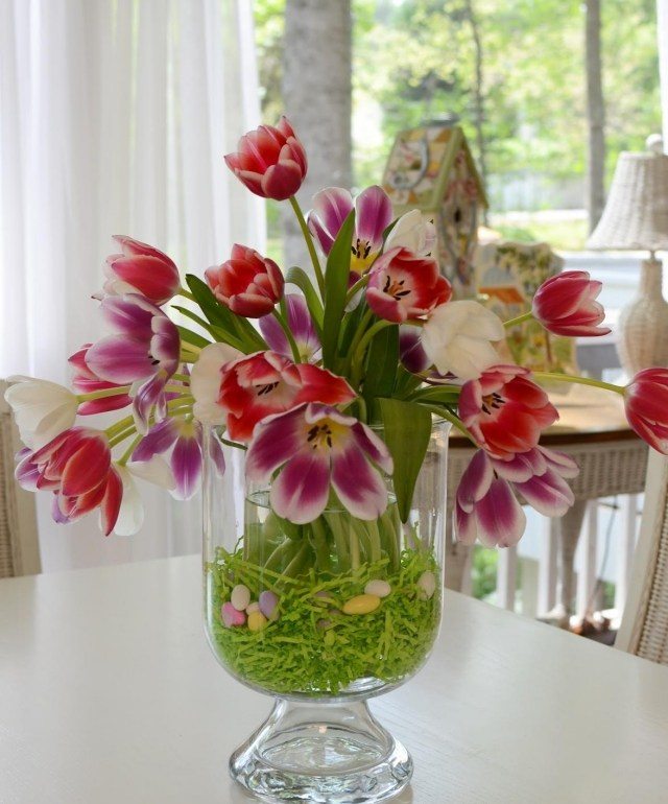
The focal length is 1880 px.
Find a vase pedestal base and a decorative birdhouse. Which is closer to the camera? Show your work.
Vase pedestal base: at (321, 756), depth ≈ 150.1 cm
Decorative birdhouse: at (439, 193), depth ≈ 277.7 cm
Compare the depths: 150.1 < 277.7
Answer: vase pedestal base
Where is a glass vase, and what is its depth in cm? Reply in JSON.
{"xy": [323, 627], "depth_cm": 145.2}
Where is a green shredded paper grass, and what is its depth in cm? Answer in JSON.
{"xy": [324, 627], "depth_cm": 145.2}
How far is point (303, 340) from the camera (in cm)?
149.4
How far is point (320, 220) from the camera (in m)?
1.508
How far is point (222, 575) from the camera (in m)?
1.485
